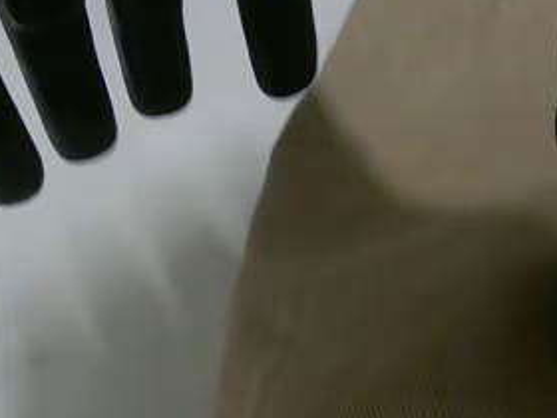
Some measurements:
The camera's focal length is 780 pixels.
Is the surface at (100, 351) set back farther from the camera than the surface at (36, 243)? Reply YES or NO.
Answer:
NO
i need the depth for the surface at (241, 122)
Answer:
277mm
depth from camera for the surface at (94, 399)
Answer:
188mm
Could you check which is nearer to the camera, the surface at (233, 124) or the surface at (184, 409)?
Answer:
the surface at (184, 409)
